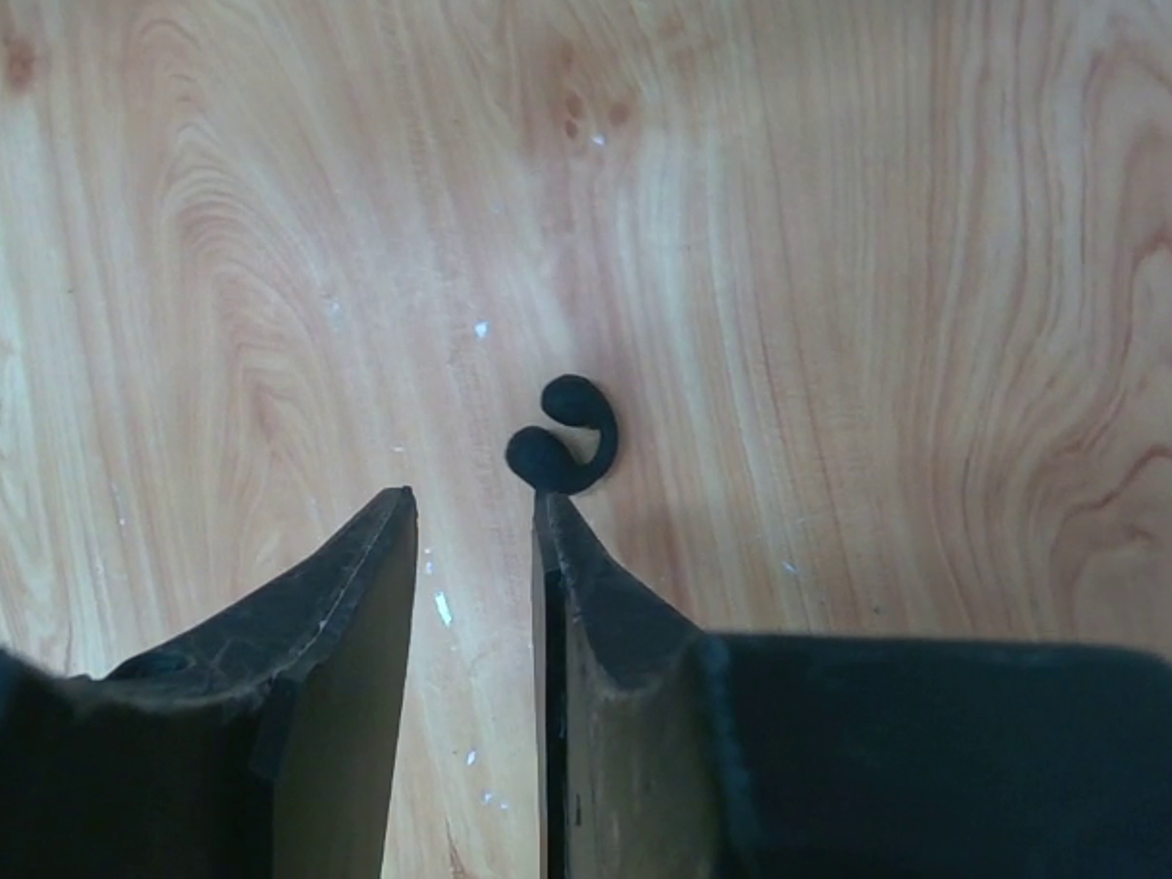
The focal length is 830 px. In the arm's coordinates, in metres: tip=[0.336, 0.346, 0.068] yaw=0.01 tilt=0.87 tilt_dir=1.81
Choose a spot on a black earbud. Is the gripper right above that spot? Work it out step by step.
Black earbud: at (575, 405)
Going straight down, the gripper lands at: (530, 479)
Gap right in the image ≈ 0.013 m
Gap up in the image ≈ 0.018 m
Image right, in the arm's axes = (cos(yaw), sin(yaw)) = (cos(0.01), sin(0.01)) = (1.000, 0.010)
Image up, in the arm's axes = (-sin(yaw), cos(yaw)) = (-0.010, 1.000)
Move = gap right × image right + gap up × image up = 0.013 × (1.000, 0.010) + 0.018 × (-0.010, 1.000) = (0.013, 0.018) m
Target = tip + move = (0.336, 0.346) + (0.013, 0.018) = (0.349, 0.364) m
Distance to move = √(0.013² + 0.018²) = 0.022 m
Lined up (within 0.02 m)? 0.022 ≥ 0.02, so no
